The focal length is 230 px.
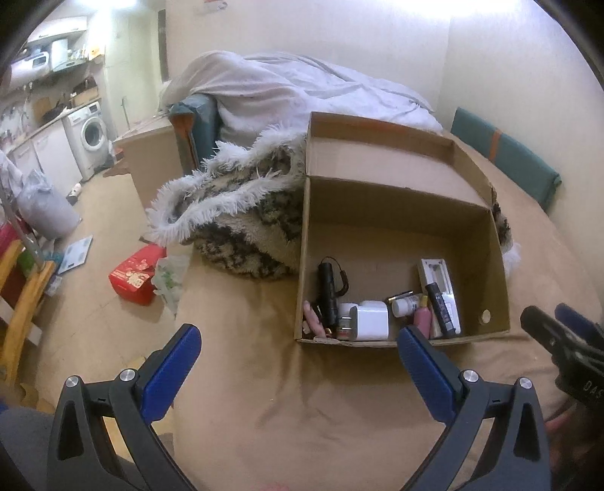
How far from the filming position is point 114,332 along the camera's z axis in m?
0.678

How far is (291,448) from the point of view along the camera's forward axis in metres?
0.186

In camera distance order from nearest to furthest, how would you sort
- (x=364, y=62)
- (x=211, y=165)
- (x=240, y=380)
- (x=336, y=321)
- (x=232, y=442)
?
(x=232, y=442)
(x=240, y=380)
(x=336, y=321)
(x=211, y=165)
(x=364, y=62)

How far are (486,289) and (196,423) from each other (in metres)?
0.423

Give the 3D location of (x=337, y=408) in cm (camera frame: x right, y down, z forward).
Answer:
(4.3, 17.1, 22.1)

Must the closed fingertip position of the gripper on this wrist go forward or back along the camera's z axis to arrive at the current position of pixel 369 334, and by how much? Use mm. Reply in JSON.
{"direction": "forward", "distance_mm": 116}

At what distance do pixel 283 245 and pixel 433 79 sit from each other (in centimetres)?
201.3

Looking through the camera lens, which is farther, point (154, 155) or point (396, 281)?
point (154, 155)

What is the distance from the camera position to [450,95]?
4.051 ft

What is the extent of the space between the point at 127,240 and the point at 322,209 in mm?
1228

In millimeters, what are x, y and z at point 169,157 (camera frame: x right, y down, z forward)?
(-459, -350, 672)

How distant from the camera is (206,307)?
302 mm

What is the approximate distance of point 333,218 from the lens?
0.336 metres

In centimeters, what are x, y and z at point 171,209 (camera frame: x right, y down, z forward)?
(-22.6, -8.4, 35.8)

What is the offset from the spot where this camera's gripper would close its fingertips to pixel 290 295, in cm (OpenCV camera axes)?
(-1.3, 2.0, 19.3)

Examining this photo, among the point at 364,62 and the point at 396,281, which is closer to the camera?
the point at 396,281

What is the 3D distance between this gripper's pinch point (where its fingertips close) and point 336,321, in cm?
15.7

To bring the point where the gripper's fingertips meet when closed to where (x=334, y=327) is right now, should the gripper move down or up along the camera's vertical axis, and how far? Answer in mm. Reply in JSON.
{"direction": "down", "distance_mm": 52}

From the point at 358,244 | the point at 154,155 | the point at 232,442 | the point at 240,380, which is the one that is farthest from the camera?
the point at 154,155

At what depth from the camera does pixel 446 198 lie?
258mm

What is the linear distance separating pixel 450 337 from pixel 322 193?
25.3 centimetres

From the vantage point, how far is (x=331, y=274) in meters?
0.305

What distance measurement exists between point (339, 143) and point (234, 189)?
188 millimetres

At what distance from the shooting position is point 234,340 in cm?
27.1

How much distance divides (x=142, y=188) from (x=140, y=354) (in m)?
0.651

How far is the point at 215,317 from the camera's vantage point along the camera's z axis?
29.3cm

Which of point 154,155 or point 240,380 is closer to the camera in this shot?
point 240,380
